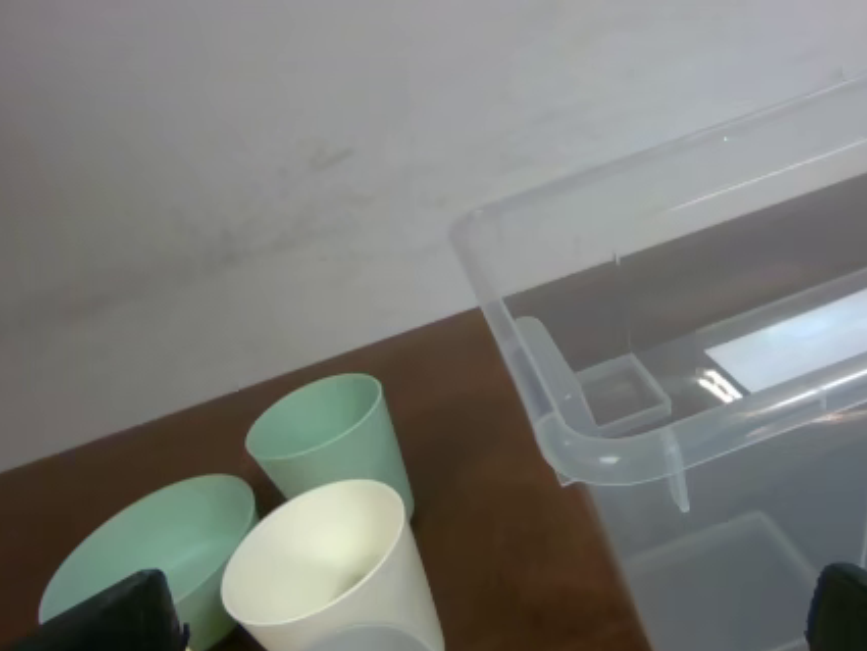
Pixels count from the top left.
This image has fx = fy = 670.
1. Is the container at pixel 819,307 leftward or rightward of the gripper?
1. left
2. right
2. right
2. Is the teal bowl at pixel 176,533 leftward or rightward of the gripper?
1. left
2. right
1. left
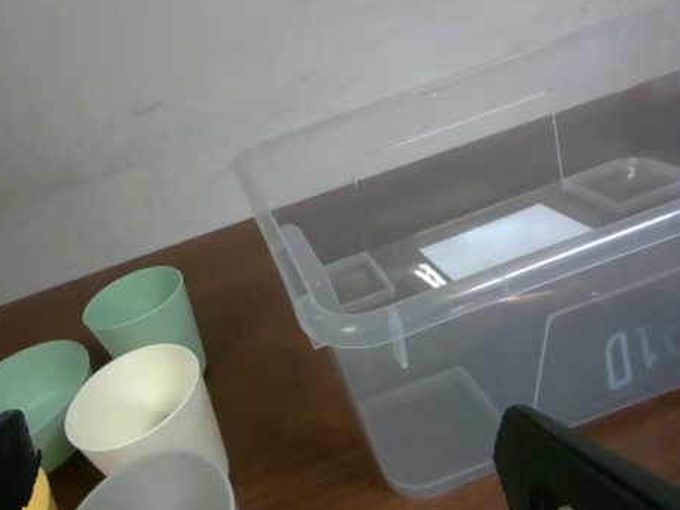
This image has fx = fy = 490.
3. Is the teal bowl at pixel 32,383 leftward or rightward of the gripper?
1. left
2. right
1. left
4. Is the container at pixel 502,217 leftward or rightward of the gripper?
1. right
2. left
1. right
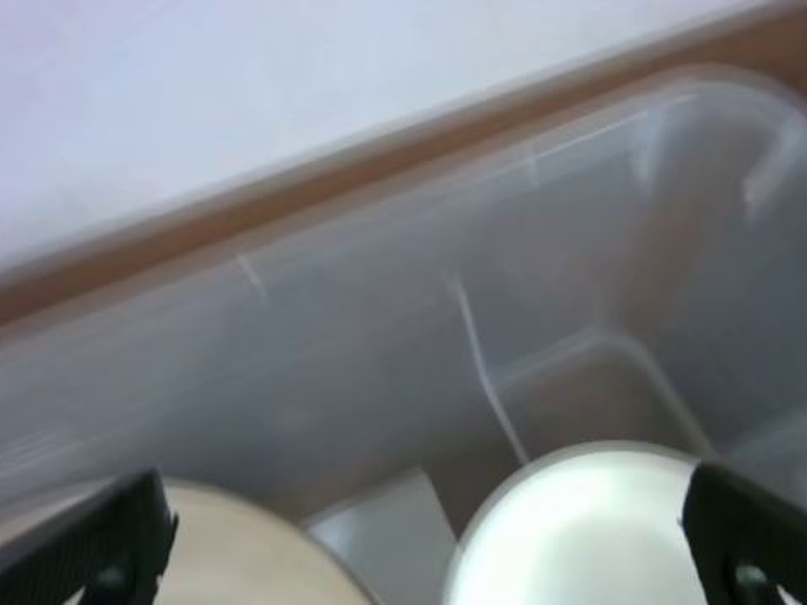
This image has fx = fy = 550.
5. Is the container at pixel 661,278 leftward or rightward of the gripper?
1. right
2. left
1. right
